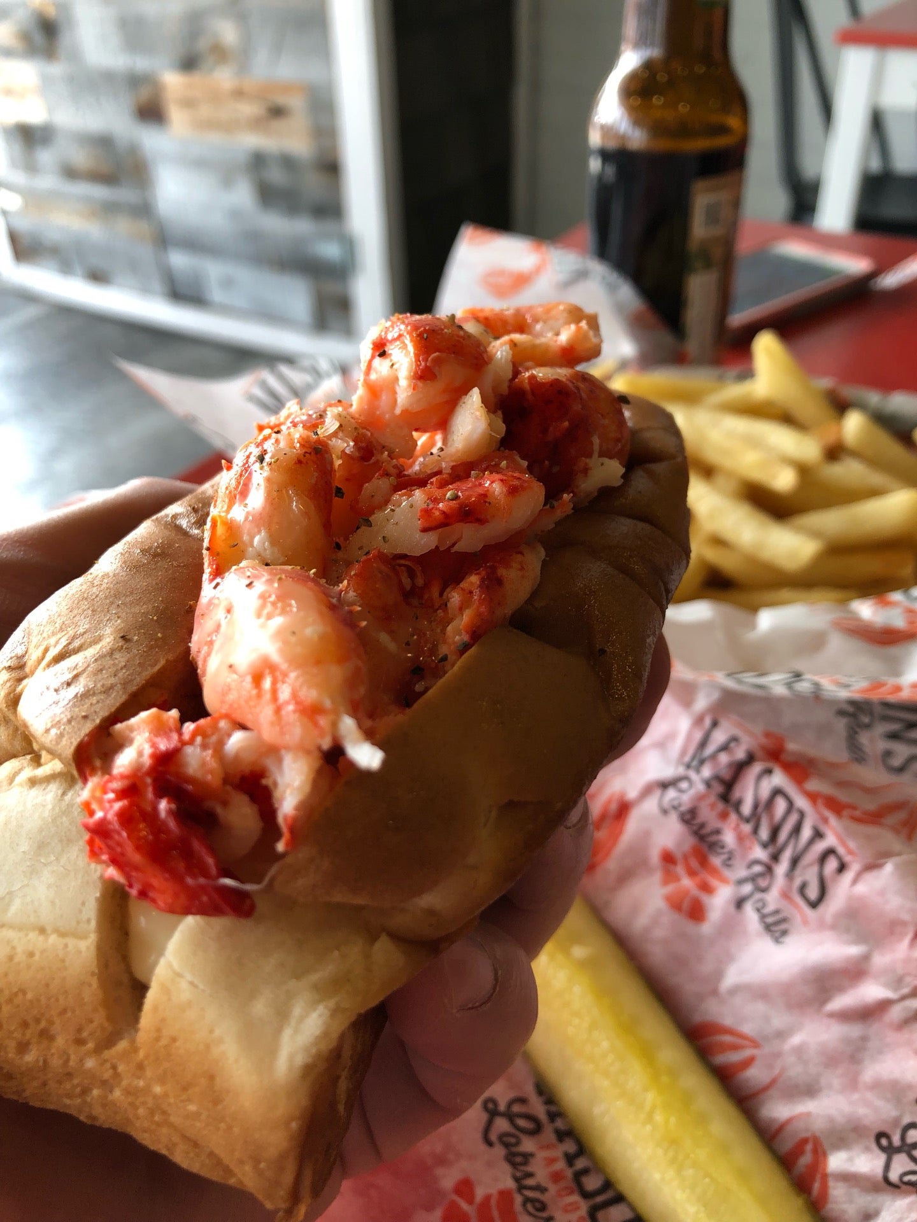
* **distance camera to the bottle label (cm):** 60.7
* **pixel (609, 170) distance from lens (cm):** 60.5
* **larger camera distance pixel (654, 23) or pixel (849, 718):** pixel (654, 23)
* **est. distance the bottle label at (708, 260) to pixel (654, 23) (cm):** 9.8
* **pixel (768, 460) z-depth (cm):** 51.5
